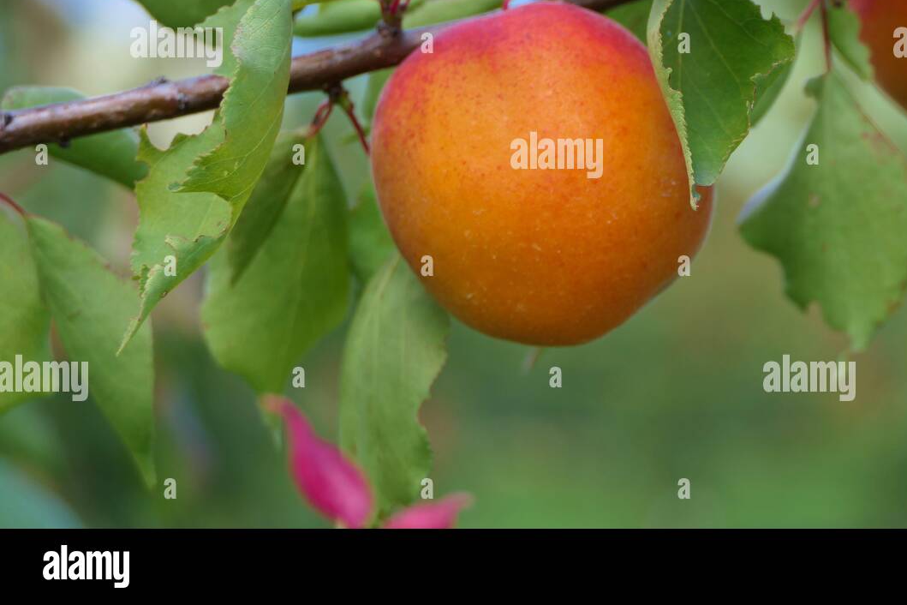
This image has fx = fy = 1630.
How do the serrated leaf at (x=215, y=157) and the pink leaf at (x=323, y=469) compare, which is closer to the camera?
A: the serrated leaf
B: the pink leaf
A
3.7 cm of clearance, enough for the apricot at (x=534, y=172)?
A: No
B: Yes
A
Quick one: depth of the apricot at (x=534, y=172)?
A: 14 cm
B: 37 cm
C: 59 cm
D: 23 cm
D
